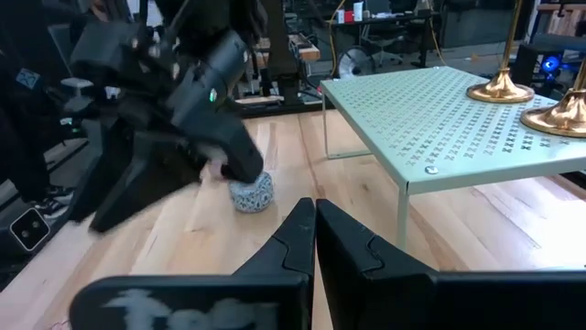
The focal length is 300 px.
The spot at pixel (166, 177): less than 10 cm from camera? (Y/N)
N
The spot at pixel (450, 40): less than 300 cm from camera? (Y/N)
N
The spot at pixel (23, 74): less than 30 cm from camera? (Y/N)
N
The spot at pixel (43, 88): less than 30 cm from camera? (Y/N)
N
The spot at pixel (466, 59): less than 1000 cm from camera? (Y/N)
Y
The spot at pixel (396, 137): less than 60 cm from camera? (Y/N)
Y
